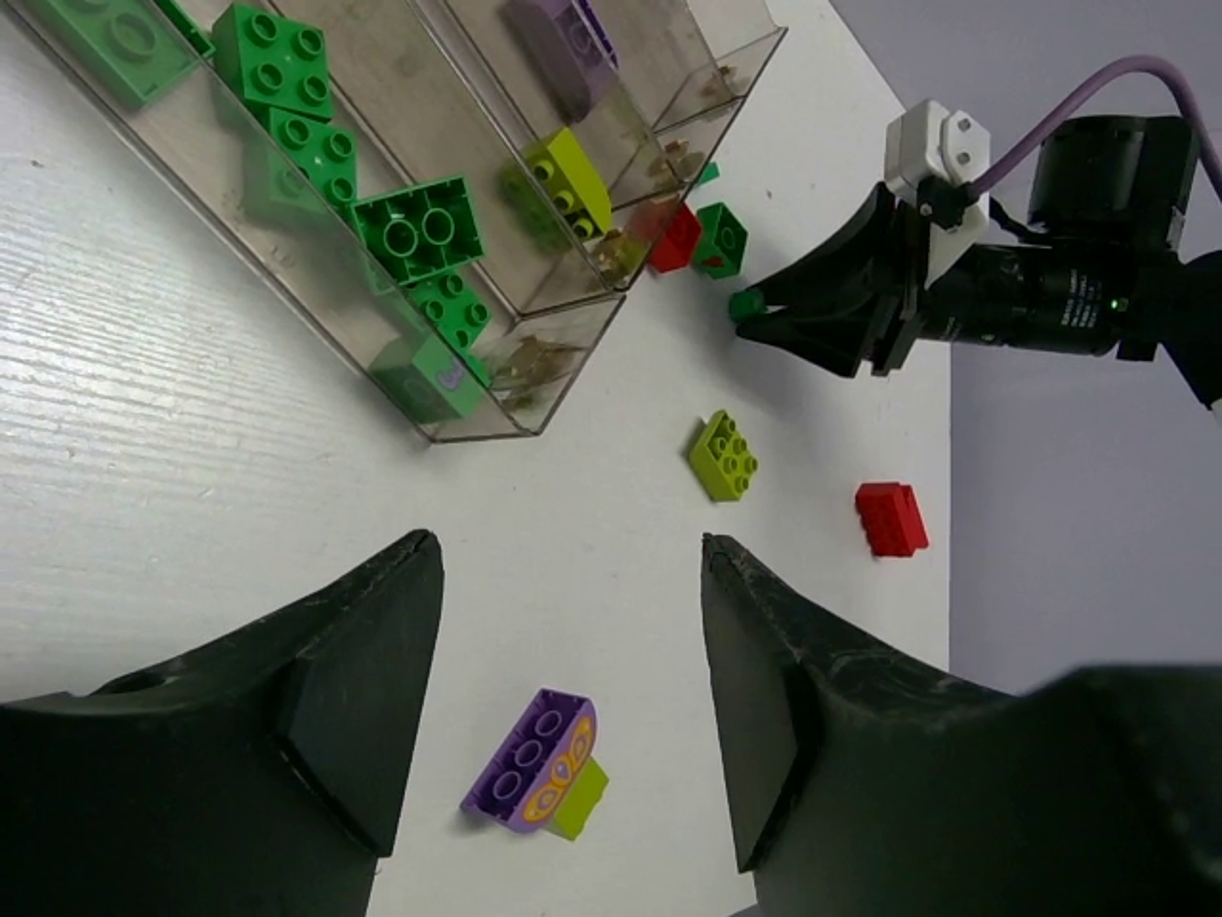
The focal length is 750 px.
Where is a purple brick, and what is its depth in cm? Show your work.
Pixel: (520, 791)
Edges: (499, 820), (584, 698)
Size in pixels = √((584 − 499)² + (820 − 698)²) = 149 px
Real size ≈ 6.2 cm
Depth = focal length × real size / size in pixels = 750 × 6.2 / 149 = 31.2 cm
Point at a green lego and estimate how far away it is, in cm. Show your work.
Pixel: (722, 463)
Edges: (696, 475), (745, 445)
Size in pixels = √((745 − 696)² + (475 − 445)²) = 57 px
Real size ≈ 3.5 cm
Depth = focal length × real size / size in pixels = 750 × 3.5 / 57 = 46.1 cm
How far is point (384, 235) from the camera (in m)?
0.265
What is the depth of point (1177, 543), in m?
0.696
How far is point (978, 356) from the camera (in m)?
0.846
